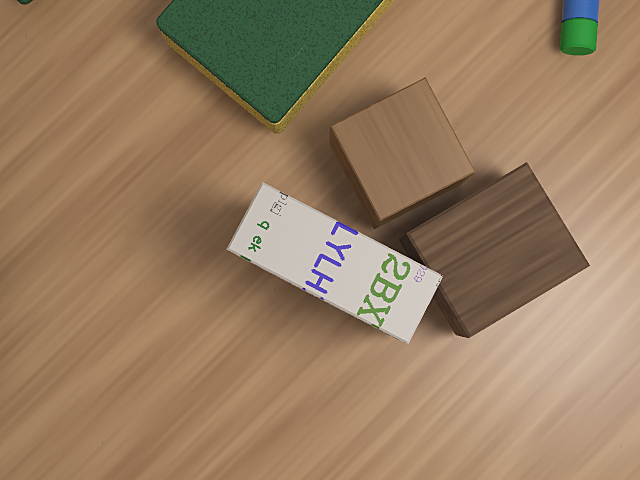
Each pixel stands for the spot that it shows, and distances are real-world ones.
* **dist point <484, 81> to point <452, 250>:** 0.09 m.
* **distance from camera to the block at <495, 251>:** 0.39 m.
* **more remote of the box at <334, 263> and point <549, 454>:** Point <549, 454>.
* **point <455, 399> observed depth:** 0.42 m.
